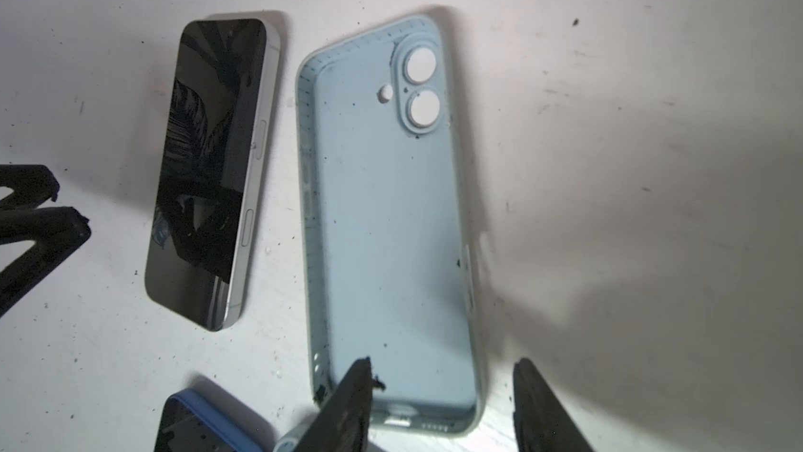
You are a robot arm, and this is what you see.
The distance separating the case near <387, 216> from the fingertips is 64 millimeters.
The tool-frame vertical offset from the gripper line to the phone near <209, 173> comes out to 20 millimeters up.
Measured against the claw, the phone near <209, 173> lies left.
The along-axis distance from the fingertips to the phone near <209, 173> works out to 94 millimeters.
